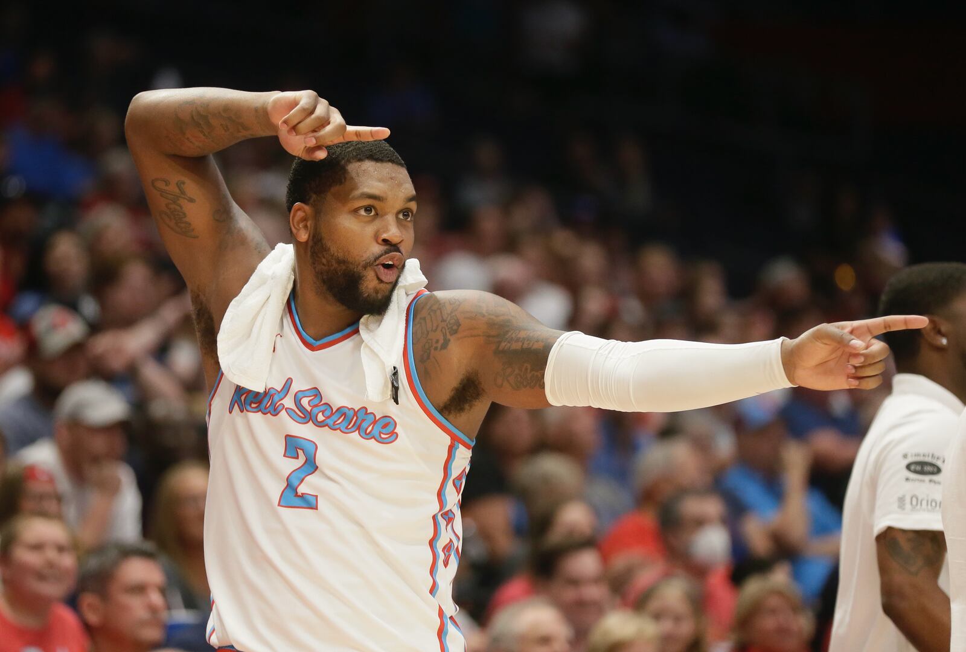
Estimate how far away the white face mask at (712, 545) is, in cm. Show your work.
Edge pixels: (711, 523), (711, 568)
Actual span ≈ 23.0 cm
Span in pixels = 568 − 523 = 45 px
Focal length ≈ 2540 px
Distance from the camera = focal length × actual span / span in pixels = 2540 × 23.0 / 45 = 1298.2 cm
